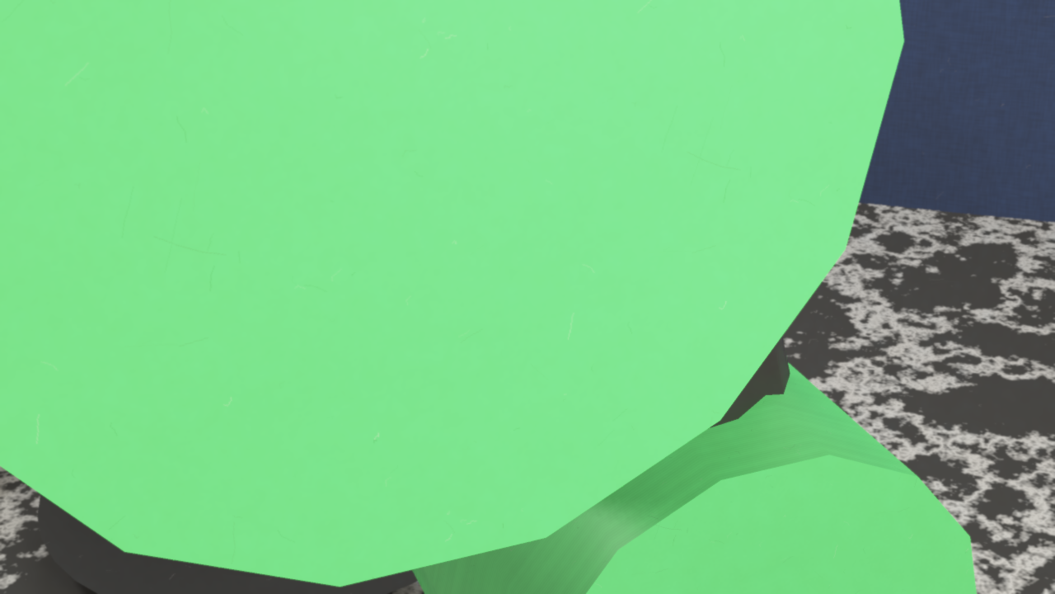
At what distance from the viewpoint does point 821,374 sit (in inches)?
29.86

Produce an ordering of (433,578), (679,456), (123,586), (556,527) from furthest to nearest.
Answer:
(123,586), (433,578), (679,456), (556,527)

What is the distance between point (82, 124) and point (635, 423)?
67 mm

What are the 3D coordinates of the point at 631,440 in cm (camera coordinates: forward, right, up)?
(16.8, 1.1, -1.5)

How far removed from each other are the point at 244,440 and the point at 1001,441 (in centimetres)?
60.0

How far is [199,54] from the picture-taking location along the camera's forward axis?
134 mm

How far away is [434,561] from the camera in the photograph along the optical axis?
6.50 inches

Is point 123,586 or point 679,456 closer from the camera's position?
point 679,456

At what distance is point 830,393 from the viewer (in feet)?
2.43

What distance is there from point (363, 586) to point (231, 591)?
0.05m

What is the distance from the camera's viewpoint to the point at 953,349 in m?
0.78

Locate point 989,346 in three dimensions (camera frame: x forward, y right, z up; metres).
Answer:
(0.780, 0.232, -0.025)

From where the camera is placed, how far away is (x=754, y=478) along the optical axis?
11.48 inches

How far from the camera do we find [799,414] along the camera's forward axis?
1.029 feet

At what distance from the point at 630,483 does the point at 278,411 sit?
156mm

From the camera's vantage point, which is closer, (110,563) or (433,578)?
(433,578)

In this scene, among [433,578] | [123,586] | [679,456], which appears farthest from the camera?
[123,586]

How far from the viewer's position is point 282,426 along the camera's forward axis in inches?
5.97

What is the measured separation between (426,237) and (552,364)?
0.02 m

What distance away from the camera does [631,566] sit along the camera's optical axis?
28.9cm

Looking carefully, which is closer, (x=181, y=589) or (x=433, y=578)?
(x=433, y=578)

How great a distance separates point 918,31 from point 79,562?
78.2 cm

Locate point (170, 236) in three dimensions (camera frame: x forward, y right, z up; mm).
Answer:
(140, -32, 5)
